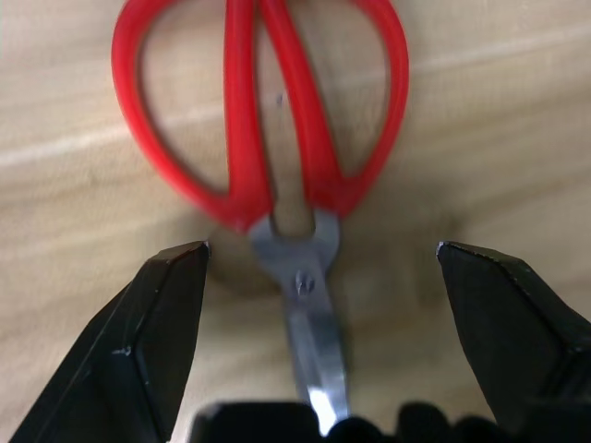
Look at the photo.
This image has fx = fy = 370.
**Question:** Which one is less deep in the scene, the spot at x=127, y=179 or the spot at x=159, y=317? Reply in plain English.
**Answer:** The spot at x=159, y=317.

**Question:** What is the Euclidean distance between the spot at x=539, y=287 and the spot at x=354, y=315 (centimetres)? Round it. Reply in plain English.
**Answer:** I get 5 cm.

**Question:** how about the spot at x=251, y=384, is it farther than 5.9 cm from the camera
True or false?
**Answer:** true

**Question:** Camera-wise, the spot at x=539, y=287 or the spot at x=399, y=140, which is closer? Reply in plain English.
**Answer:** The spot at x=539, y=287 is closest.

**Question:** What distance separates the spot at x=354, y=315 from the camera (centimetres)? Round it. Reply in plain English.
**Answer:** That's 11 cm.

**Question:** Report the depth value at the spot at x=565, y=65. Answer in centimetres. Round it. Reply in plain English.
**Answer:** Its depth is about 12 cm.

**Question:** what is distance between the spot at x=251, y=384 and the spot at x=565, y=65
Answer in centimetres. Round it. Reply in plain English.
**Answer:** Just about 15 cm.

